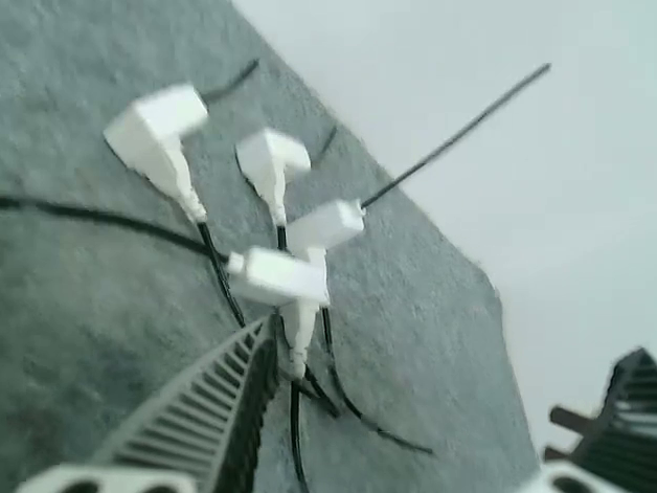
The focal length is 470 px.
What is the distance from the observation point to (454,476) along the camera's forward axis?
345 mm

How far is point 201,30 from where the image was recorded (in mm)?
341

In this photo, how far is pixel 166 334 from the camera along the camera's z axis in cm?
20.5

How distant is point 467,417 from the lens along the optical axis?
0.408 metres

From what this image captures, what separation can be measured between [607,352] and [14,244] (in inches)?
25.28

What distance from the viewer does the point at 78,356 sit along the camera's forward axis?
17.2 cm

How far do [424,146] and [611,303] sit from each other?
33.3cm

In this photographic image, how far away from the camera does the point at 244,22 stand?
40.2 cm

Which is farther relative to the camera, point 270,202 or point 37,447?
point 270,202

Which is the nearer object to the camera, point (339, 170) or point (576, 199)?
point (339, 170)

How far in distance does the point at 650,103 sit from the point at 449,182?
219 mm

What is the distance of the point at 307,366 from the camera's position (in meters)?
0.269

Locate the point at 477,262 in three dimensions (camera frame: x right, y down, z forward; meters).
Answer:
(0.210, 0.022, 0.668)

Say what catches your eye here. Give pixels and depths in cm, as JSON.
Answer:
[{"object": "plug", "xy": [277, 276], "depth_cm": 24.9}]

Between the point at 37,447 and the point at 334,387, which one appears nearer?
the point at 37,447

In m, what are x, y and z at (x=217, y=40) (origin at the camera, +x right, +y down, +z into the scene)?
(-0.083, -0.153, 0.352)

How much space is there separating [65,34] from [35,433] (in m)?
0.190

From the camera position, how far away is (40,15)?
0.228 meters
